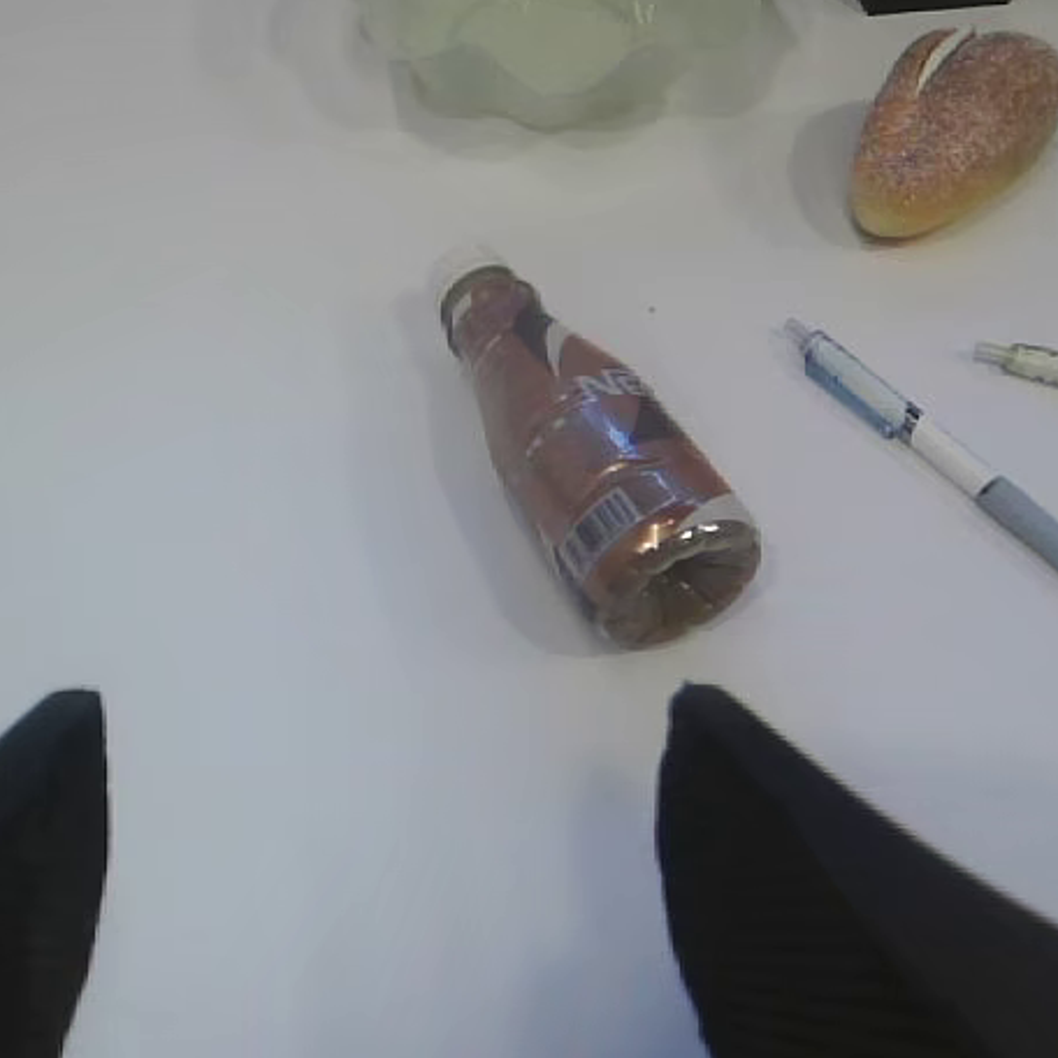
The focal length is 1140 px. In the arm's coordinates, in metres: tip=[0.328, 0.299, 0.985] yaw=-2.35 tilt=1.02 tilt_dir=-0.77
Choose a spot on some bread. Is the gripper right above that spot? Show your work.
Bread: at (957, 133)
Going straight down, the gripper lands: below the picture
Offset right in the picture ≈ 0.215 m
Offset up in the picture ≈ 0.313 m
Picture right, in the arm's axes = (cos(yaw), sin(yaw)) = (cos(-2.35), sin(-2.35)) = (-0.703, -0.711)
Picture up, in the arm's axes = (-sin(yaw), cos(yaw)) = (0.711, -0.703)
Move = offset right · picture right + offset up · picture up = 0.215 · (-0.703, -0.711) + 0.313 · (0.711, -0.703) = (0.071, -0.373) m
New position = tip + move = (0.328, 0.299) + (0.071, -0.373) = (0.399, -0.074) m
Length of the move = √(0.071² + (-0.373)²) = 0.380 m
Lined up (within 0.02 m)? 0.380 ≥ 0.02, so no
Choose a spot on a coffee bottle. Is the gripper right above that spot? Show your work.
Coffee bottle: at (592, 462)
Going straight down, the gripper lands: below the picture
Offset right in the picture ≈ 0.063 m
Offset up in the picture ≈ 0.159 m
Picture right, in the arm's axes = (cos(yaw), sin(yaw)) = (cos(-2.35), sin(-2.35)) = (-0.703, -0.711)
Picture up, in the arm's axes = (-sin(yaw), cos(yaw)) = (0.711, -0.703)
Move = offset right · picture right + offset up · picture up = 0.063 · (-0.703, -0.711) + 0.159 · (0.711, -0.703) = (0.069, -0.157) m
New position = tip + move = (0.328, 0.299) + (0.069, -0.157) = (0.397, 0.142) m
Length of the move = √(0.069² + (-0.157)²) = 0.171 m
Lined up (within 0.02 m)? 0.171 ≥ 0.02, so no
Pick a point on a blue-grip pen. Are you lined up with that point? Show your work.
Blue-grip pen: at (940, 446)
Going straight down, the gripper lands: below the picture
Offset right in the picture ≈ 0.193 m
Offset up in the picture ≈ 0.199 m
Picture right, in the arm's axes = (cos(yaw), sin(yaw)) = (cos(-2.35), sin(-2.35)) = (-0.703, -0.711)
Picture up, in the arm's axes = (-sin(yaw), cos(yaw)) = (0.711, -0.703)
Move = offset right · picture right + offset up · picture up = 0.193 · (-0.703, -0.711) + 0.199 · (0.711, -0.703) = (0.006, -0.277) m
New position = tip + move = (0.328, 0.299) + (0.006, -0.277) = (0.334, 0.022) m
Length of the move = √(0.006² + (-0.277)²) = 0.277 m
Lined up (within 0.02 m)? 0.277 ≥ 0.02, so no
